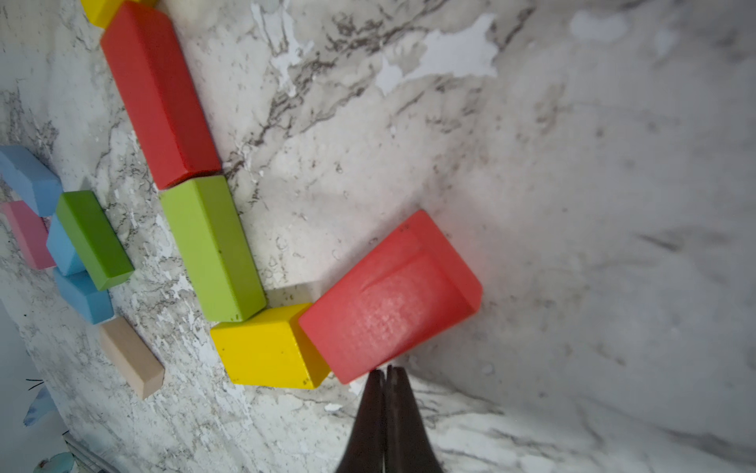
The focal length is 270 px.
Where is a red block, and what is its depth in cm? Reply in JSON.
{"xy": [140, 43], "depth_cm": 9.9}
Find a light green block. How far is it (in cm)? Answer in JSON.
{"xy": [198, 204], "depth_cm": 10.9}
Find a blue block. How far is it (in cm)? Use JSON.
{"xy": [90, 301], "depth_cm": 21.3}
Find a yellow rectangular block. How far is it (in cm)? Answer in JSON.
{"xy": [269, 353], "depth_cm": 11.4}
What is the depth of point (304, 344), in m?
0.106
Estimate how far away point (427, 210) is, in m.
0.083
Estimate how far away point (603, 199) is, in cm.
6.3
